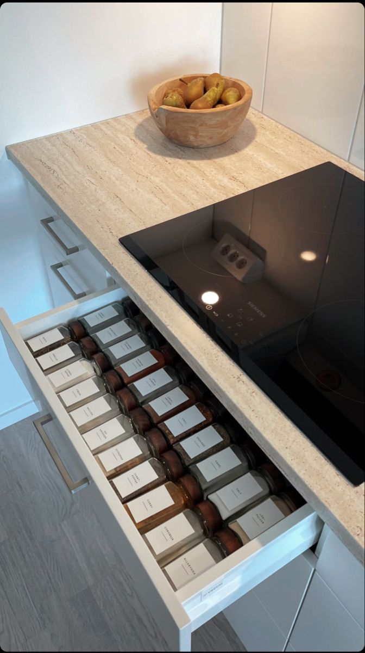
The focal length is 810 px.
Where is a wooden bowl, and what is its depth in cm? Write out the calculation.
Location: (198, 119)
Opposite edges: (151, 114), (246, 114)
Size in pixels = 246 - 151 = 95 px
Physical size ~ 26.0 cm
Depth = focal length * physical size / size in pixels = 810 * 26.0 / 95 = 221.7 cm
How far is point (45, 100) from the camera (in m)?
2.374
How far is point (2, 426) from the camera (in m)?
3.102
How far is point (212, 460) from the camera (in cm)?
180.3
